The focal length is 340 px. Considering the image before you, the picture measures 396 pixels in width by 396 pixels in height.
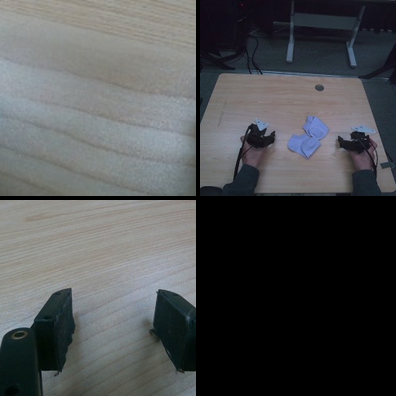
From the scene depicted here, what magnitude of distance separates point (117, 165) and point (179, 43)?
4.9 centimetres

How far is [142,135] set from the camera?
10.6 cm

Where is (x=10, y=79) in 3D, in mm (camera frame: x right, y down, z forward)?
(-29, -6, 109)

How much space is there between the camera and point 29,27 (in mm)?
119

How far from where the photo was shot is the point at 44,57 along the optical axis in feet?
0.375

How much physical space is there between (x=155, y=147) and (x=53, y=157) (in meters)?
0.030

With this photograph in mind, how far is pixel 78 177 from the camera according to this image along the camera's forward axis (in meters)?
0.099

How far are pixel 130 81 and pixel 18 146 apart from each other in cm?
4.1

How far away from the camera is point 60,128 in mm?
104

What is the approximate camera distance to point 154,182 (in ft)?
0.329

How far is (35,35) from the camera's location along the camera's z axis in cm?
11.8

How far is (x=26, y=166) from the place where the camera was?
9.8 cm

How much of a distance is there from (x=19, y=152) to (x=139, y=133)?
0.036 metres

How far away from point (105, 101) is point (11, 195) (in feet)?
0.130

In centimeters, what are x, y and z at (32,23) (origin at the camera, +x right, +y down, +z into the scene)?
(-2.4, -2.7, 12.0)

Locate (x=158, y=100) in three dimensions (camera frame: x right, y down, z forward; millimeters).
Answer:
(19, 1, 112)

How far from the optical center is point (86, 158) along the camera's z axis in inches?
3.98

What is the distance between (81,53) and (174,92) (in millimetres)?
33
